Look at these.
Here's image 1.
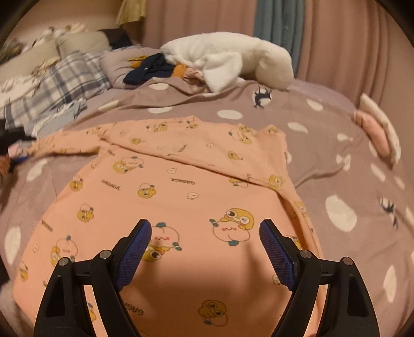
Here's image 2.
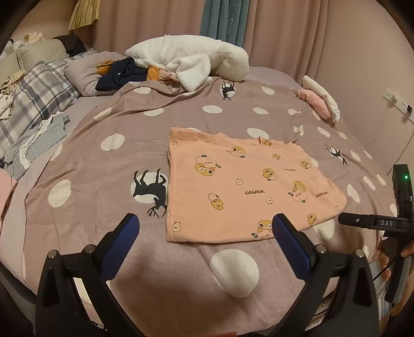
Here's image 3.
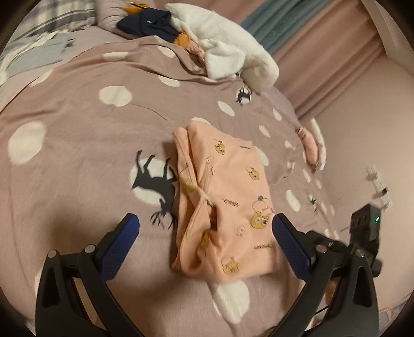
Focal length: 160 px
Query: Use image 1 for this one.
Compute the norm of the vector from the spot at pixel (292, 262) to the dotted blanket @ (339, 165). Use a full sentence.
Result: The distance from the spot at pixel (292, 262) to the dotted blanket @ (339, 165) is 33.1cm.
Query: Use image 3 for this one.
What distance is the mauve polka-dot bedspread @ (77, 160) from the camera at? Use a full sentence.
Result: The mauve polka-dot bedspread @ (77, 160) sits 13.8cm from the camera.
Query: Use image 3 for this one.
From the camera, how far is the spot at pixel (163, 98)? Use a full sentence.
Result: The camera sees the spot at pixel (163, 98) at a depth of 30.8cm.
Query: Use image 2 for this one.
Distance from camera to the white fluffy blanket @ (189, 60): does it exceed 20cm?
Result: yes
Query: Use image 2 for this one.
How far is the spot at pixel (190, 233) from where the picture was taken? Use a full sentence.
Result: The spot at pixel (190, 233) sits 18.1cm from the camera.
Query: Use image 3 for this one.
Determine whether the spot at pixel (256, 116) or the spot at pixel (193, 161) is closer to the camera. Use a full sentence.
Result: Comparing the spot at pixel (256, 116) and the spot at pixel (193, 161), the smaller distance from the camera belongs to the spot at pixel (193, 161).
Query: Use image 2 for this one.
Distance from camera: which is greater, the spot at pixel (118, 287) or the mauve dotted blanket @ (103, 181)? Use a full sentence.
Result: As for the spot at pixel (118, 287) and the mauve dotted blanket @ (103, 181), the farther away is the mauve dotted blanket @ (103, 181).
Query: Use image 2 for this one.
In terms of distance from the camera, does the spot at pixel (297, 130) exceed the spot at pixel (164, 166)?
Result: yes
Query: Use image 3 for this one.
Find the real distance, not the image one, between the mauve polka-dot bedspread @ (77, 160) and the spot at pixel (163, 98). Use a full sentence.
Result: The mauve polka-dot bedspread @ (77, 160) and the spot at pixel (163, 98) sit about 22.9cm from each other.
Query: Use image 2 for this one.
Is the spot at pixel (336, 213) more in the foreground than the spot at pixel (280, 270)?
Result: no
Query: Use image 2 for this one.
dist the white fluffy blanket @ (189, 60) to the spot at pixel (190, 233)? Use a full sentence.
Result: The white fluffy blanket @ (189, 60) and the spot at pixel (190, 233) are 63.6cm apart.
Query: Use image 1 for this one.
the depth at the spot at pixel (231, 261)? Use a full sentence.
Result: The camera sees the spot at pixel (231, 261) at a depth of 13.2cm.
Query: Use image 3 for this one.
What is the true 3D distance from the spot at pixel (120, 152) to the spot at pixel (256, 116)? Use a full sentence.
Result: The distance of the spot at pixel (120, 152) from the spot at pixel (256, 116) is about 57.8cm.
